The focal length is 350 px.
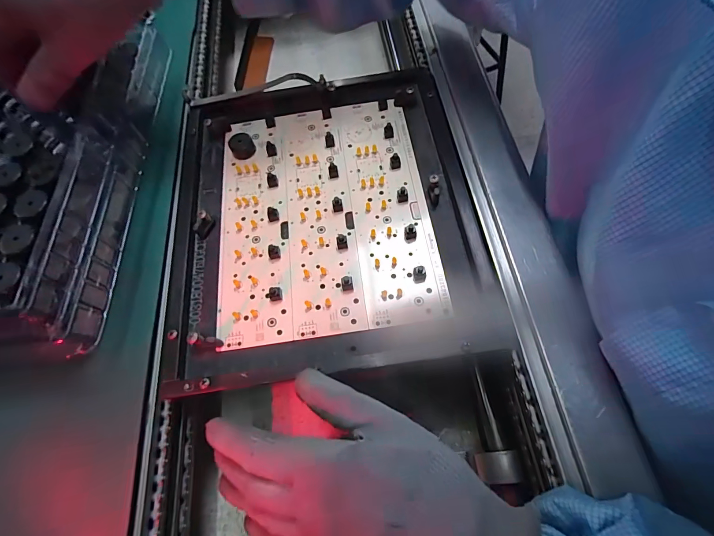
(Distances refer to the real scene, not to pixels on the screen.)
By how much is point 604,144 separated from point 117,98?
0.354 metres

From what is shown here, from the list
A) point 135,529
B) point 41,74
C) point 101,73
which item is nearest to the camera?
point 135,529

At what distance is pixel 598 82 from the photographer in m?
0.195

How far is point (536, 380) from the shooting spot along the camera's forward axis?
222 mm

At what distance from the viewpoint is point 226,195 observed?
0.303 metres

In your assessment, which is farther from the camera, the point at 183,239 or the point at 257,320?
the point at 183,239

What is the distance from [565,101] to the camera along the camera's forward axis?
214mm

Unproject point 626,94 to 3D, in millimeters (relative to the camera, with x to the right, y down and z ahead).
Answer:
(145, -93, 187)

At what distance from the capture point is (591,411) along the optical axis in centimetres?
20.1

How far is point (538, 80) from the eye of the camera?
0.218 meters

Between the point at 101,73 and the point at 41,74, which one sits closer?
the point at 41,74

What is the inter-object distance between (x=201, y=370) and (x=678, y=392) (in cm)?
27.2

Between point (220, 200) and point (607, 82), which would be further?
point (220, 200)

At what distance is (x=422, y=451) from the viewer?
0.180m

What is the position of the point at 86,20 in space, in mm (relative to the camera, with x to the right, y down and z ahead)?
(-172, -157, 222)

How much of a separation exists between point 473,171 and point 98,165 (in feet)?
0.944

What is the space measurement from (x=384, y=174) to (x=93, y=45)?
0.223m

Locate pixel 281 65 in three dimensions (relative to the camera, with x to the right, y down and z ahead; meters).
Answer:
(-0.111, -0.298, 0.514)

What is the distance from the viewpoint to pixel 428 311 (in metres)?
0.248

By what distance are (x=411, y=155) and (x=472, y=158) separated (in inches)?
2.03

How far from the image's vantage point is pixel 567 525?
0.561 feet

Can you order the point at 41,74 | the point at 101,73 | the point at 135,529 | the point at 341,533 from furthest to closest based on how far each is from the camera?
the point at 101,73 > the point at 41,74 > the point at 135,529 > the point at 341,533

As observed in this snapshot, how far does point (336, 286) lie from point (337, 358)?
52mm
